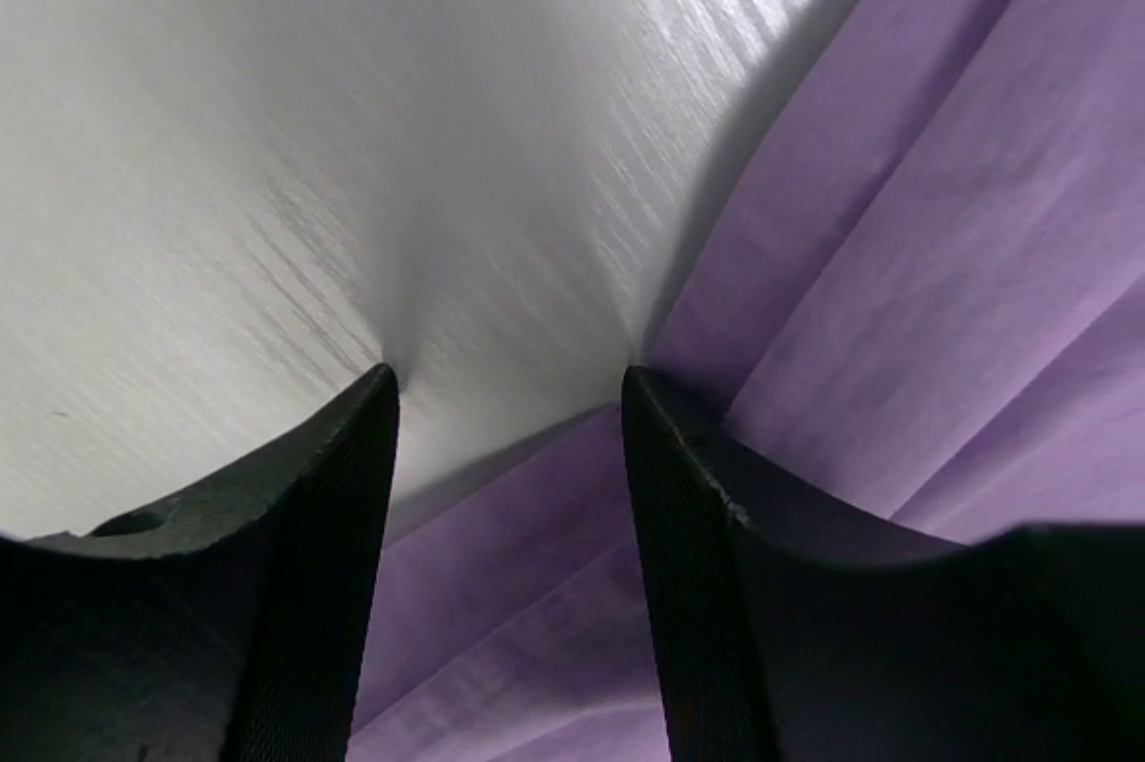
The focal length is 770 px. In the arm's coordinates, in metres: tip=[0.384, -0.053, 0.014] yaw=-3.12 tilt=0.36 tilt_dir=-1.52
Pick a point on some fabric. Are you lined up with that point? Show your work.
Fabric: pixel (906, 316)
Spot straight below the gripper: (506, 383)
Error right in the picture ≈ 0.063 m
Error up in the picture ≈ 0.028 m
Picture right, in the arm's axes = (cos(yaw), sin(yaw)) = (cos(-3.12), sin(-3.12)) = (-1.000, -0.022)
Picture up, in the arm's axes = (-sin(yaw), cos(yaw)) = (0.022, -1.000)
Move = error right · picture right + error up · picture up = 0.063 · (-1.000, -0.022) + 0.028 · (0.022, -1.000) = (-0.062, -0.029) m
Target = tip + move = (0.384, -0.053) + (-0.062, -0.029) = (0.322, -0.082) m
Distance to move = √((-0.062)² + (-0.029)²) = 0.068 m
Lined up (within 0.02 m)? 0.068 ≥ 0.02, so no
